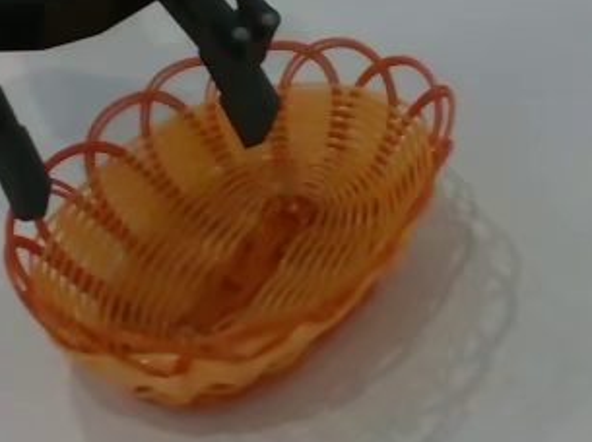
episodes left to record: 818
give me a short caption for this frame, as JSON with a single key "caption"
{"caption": "Orange woven basket with a looped rim on a white surface, dark gripper fingers above"}
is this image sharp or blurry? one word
Blurry
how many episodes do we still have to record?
There are 818 episodes left to record.
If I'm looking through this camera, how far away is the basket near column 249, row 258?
Somewhere near 408 millimeters.
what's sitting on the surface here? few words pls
an orange basket
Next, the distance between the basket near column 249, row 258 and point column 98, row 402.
approx 82 millimeters
